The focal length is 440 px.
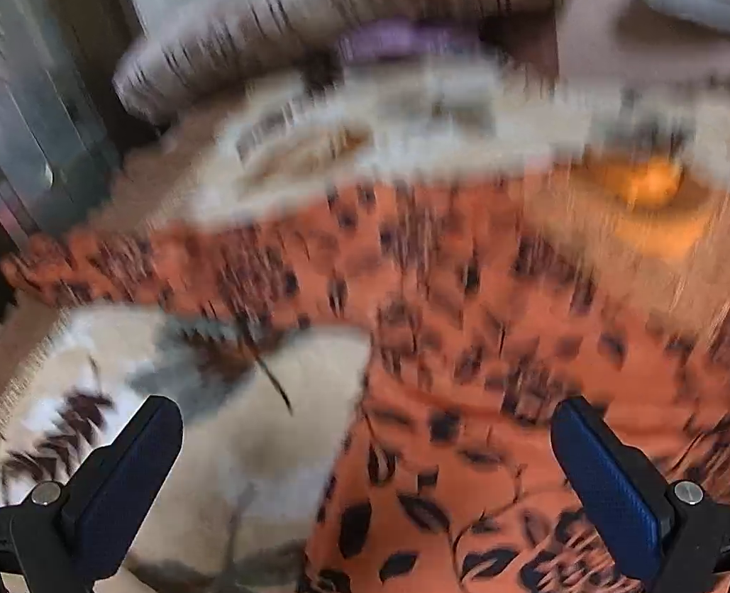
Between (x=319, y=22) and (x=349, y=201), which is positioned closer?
(x=349, y=201)

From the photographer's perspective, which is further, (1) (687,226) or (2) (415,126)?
(2) (415,126)

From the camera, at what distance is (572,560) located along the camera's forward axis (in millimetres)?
183

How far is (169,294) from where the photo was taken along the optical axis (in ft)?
1.178

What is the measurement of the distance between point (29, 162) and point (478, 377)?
36.54 inches

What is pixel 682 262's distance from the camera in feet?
0.995

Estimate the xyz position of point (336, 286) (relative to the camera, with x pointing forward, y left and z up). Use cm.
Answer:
(32.5, 2.1, 0.8)

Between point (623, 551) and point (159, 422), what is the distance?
4.31 inches

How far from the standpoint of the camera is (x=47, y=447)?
0.278 meters

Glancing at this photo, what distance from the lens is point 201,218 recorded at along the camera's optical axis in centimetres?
46.2

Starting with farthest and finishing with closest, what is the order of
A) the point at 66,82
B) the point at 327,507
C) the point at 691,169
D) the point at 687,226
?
the point at 66,82 > the point at 691,169 > the point at 687,226 > the point at 327,507

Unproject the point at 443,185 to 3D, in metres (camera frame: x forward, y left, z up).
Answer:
(0.416, -0.078, 0.109)

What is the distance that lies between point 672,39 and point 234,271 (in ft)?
2.218

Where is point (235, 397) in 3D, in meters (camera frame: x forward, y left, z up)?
(0.288, 0.089, -0.071)

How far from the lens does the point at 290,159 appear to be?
1.640ft

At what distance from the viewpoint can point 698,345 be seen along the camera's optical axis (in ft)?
0.829

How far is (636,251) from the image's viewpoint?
322mm

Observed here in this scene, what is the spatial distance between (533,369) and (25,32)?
41.34 inches

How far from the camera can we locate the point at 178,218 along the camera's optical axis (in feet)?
1.545

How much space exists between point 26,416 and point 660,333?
20.98 inches

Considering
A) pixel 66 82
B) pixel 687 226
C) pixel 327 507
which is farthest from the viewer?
pixel 66 82

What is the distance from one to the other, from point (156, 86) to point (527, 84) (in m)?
0.578

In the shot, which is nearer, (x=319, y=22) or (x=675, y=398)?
(x=675, y=398)
